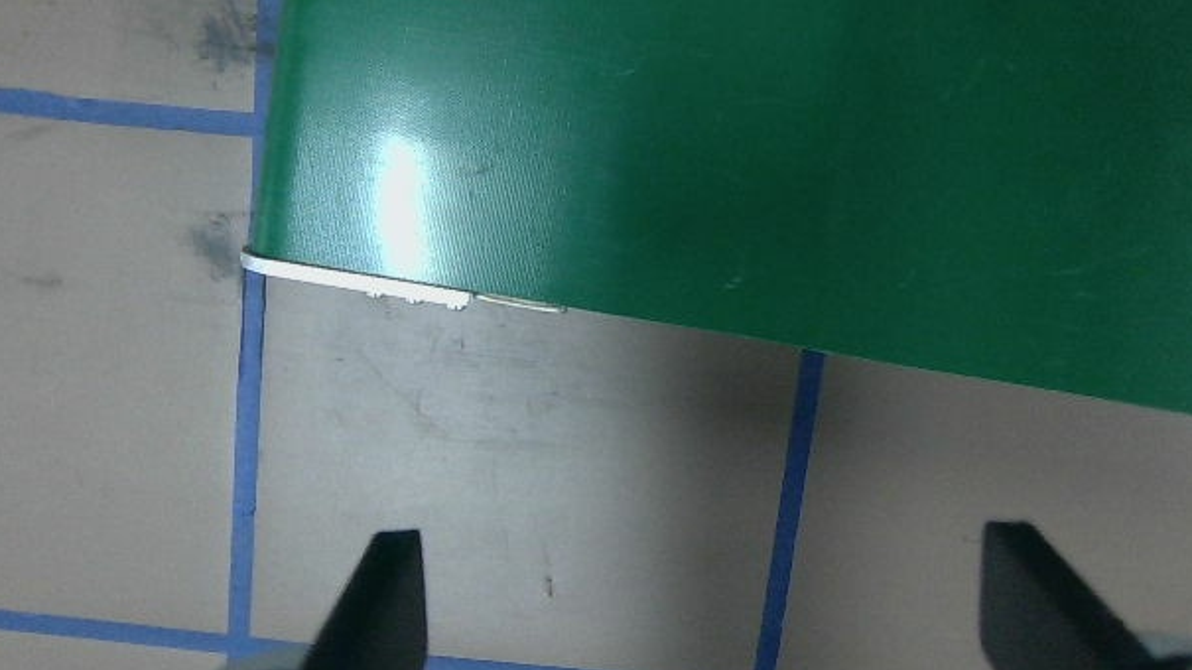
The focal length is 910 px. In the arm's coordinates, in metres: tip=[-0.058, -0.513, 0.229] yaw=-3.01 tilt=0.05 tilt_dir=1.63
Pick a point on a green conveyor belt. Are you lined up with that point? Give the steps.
Green conveyor belt: at (586, 83)
Going straight down, the gripper lands at: (661, 314)
Offset right in the image: about -0.026 m
Offset up in the image: about 0.081 m
Image right, in the arm's axes = (cos(yaw), sin(yaw)) = (cos(-3.01), sin(-3.01)) = (-0.991, -0.131)
Image up, in the arm's axes = (-sin(yaw), cos(yaw)) = (0.131, -0.991)
Move = offset right * image right + offset up * image up = -0.026 * (-0.991, -0.131) + 0.081 * (0.131, -0.991) = (0.036, -0.077) m
Goal = tip + move = (-0.058, -0.513) + (0.036, -0.077) = (-0.022, -0.590) m
Length of the move = sqrt(0.036^2 + (-0.077)^2) = 0.085 m
Lined up (within 0.02 m)? 0.085 >= 0.02, so no
